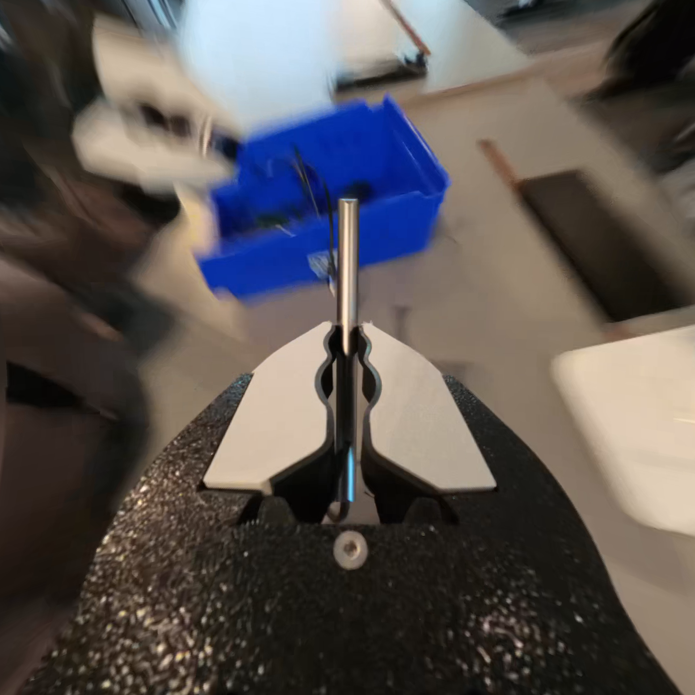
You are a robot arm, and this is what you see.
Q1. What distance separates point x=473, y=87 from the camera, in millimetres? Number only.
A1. 562

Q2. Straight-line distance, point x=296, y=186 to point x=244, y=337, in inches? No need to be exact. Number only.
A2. 10

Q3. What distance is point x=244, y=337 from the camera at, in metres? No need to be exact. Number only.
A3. 0.36

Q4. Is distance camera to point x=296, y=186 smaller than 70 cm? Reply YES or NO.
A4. YES

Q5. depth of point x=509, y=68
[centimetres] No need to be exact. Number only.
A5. 57

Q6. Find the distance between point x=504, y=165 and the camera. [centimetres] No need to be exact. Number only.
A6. 47

